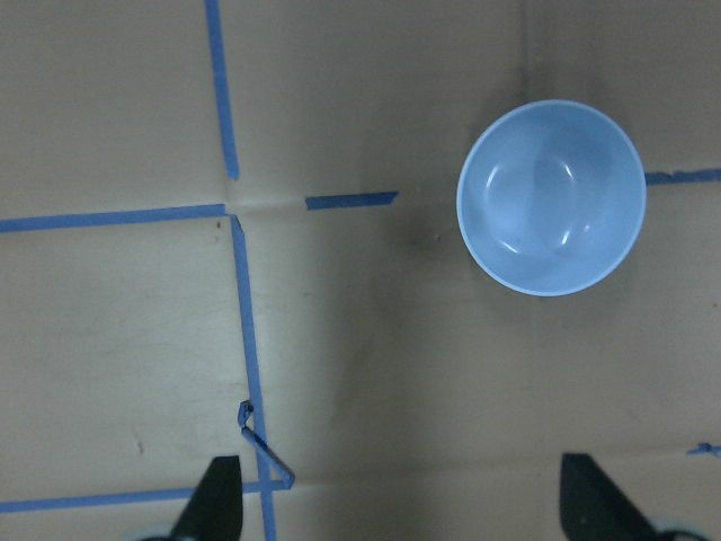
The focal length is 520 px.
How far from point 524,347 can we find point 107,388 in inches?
13.59

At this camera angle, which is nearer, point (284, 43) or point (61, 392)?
point (284, 43)

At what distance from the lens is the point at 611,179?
383 mm

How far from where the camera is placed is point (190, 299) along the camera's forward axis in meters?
0.418

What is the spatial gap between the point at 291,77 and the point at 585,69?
22.6cm

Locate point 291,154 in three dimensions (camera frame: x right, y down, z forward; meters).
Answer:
(-0.056, -0.091, 0.404)

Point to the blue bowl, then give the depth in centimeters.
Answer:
(551, 197), 40.8 centimeters

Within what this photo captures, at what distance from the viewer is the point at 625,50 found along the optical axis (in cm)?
40.2

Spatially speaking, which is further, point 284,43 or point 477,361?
point 477,361

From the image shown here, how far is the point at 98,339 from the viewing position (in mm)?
420

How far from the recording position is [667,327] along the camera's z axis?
17.26 inches

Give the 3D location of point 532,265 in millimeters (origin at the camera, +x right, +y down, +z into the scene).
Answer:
(130, -6, 403)

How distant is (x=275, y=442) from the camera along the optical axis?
0.441 m

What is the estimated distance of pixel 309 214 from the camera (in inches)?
16.21

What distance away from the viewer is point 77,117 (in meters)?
0.394

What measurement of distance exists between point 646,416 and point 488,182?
9.75 inches

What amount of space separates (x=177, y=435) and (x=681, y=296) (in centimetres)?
43.6
